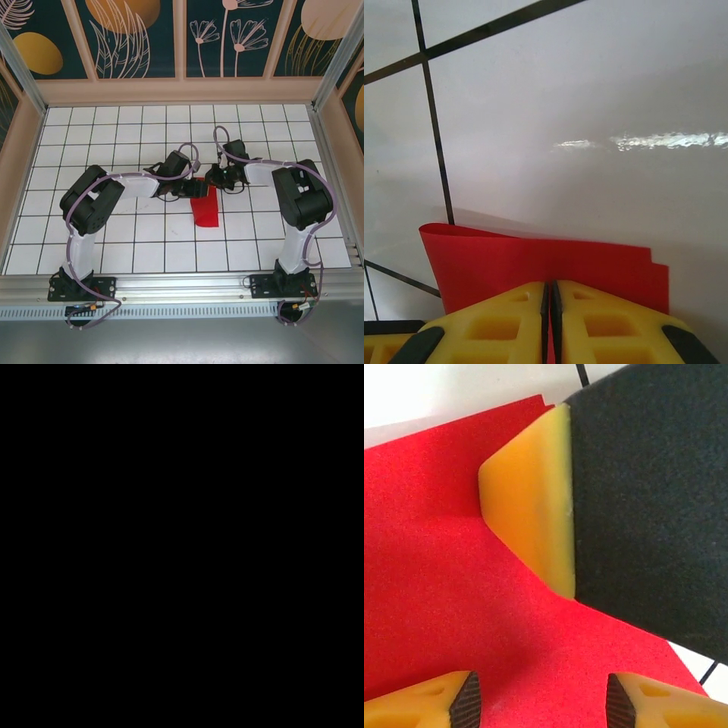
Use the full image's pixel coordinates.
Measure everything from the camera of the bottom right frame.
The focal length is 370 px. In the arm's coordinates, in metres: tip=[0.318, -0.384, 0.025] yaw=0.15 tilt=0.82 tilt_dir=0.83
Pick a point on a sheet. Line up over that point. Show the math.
Sheet: at (381, 570)
Spot straight below the gripper: (510, 676)
Offset right in the image ≈ -0.036 m
Offset up in the image ≈ 0.031 m
Image right, in the arm's axes = (cos(yaw), sin(yaw)) = (cos(0.15), sin(0.15)) = (0.989, 0.149)
Image up, in the arm's axes = (-sin(yaw), cos(yaw)) = (-0.149, 0.989)
Move = offset right × image right + offset up × image up = -0.036 × (0.989, 0.149) + 0.031 × (-0.149, 0.989) = (-0.040, 0.025) m
Target = tip + move = (0.318, -0.384) + (-0.040, 0.025) = (0.278, -0.359) m
Length of the move = √((-0.040)² + 0.025²) = 0.047 m
Lined up to begin with (within 0.02 m)? 0.047 ≥ 0.02, so no
